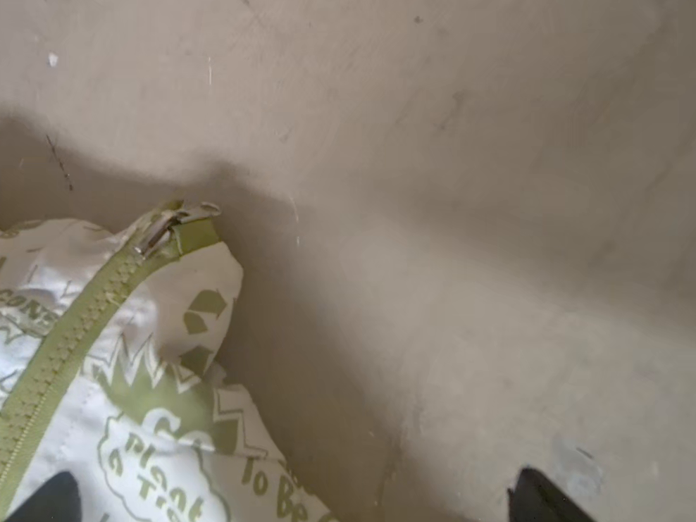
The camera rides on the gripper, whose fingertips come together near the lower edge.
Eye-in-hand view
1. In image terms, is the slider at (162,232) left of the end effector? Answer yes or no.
Yes.
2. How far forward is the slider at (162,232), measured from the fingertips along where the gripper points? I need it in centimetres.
7.6 cm.
